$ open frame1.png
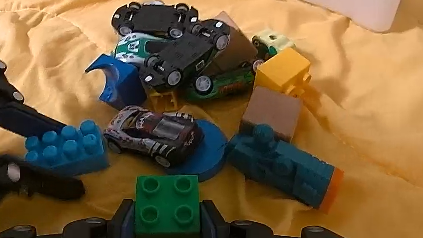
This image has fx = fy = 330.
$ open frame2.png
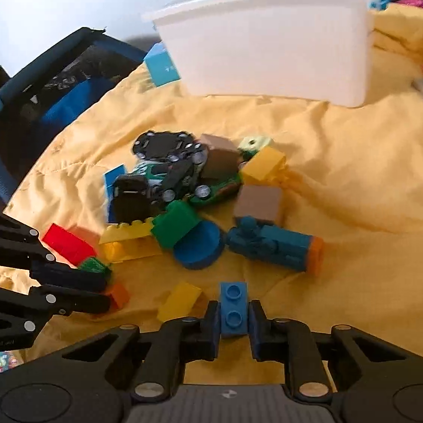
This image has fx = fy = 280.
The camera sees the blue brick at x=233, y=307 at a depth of 5.4 inches.
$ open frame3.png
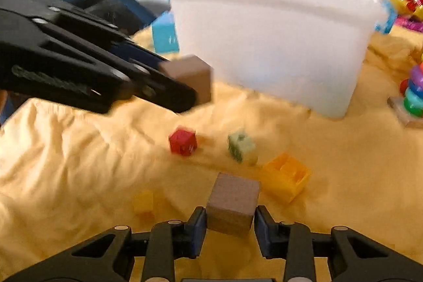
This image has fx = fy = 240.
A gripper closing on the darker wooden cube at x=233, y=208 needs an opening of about 1.1 inches.
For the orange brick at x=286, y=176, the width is 1.4 inches.
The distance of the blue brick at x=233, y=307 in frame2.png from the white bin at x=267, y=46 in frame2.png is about 9.9 inches.
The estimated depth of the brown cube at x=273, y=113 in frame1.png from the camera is 6.6 inches.
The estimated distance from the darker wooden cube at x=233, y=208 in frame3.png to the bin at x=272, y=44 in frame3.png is 7.3 inches.
